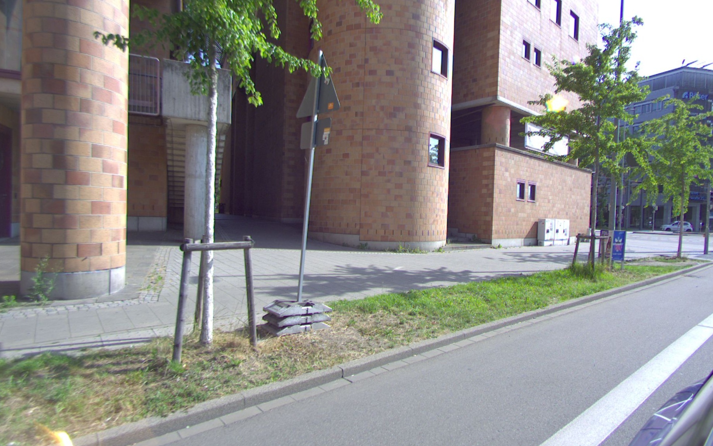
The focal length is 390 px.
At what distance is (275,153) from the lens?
2095cm

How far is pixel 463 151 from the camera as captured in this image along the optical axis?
60.7 feet

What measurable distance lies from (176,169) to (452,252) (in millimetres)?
10346

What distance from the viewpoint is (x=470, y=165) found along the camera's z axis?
18.2m

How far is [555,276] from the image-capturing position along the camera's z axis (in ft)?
31.2

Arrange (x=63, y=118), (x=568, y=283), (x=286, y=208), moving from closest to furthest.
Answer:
(x=63, y=118)
(x=568, y=283)
(x=286, y=208)

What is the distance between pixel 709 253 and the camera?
1859 centimetres

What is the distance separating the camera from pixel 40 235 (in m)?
5.37

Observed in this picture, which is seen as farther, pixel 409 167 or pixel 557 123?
pixel 409 167

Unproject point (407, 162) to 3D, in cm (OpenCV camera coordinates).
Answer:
(181, -208, 1373)

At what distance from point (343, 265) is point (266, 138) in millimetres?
15982

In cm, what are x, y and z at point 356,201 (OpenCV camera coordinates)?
(1, -73, 1376)

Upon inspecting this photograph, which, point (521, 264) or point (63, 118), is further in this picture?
point (521, 264)

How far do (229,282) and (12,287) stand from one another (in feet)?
10.2

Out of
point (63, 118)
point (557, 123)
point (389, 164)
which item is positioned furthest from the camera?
point (389, 164)

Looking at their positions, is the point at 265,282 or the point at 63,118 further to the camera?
the point at 265,282

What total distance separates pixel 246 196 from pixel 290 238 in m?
18.1

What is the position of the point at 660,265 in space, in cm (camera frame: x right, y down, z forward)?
(1038, 139, 1328)

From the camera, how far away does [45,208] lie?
536cm

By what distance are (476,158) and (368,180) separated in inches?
270

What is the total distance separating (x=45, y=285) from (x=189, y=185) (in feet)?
20.8

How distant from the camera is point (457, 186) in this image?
61.4 ft

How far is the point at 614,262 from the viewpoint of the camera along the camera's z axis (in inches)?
469
